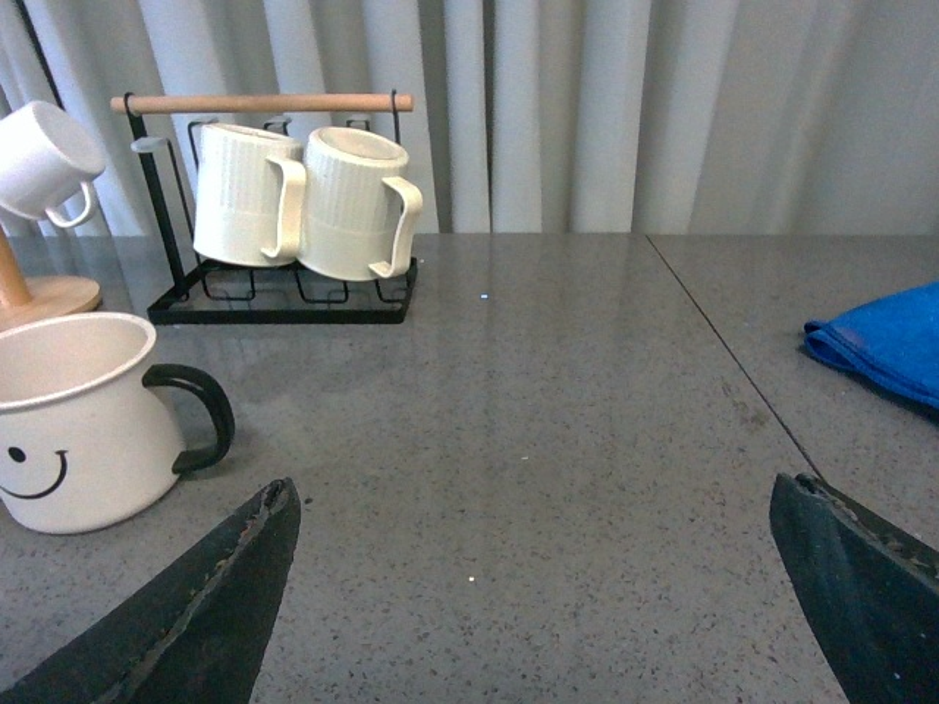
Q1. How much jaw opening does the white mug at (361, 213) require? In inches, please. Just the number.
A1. 3.6

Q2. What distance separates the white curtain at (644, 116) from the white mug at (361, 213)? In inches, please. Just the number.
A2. 16.5

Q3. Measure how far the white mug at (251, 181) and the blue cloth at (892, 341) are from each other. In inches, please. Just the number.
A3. 19.2

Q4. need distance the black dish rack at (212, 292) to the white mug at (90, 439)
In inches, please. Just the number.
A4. 12.8

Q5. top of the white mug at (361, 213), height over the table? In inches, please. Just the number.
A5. 6.1

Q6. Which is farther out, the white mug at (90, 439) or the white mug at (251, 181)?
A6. white mug at (251, 181)

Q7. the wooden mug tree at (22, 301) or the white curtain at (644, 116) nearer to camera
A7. wooden mug tree

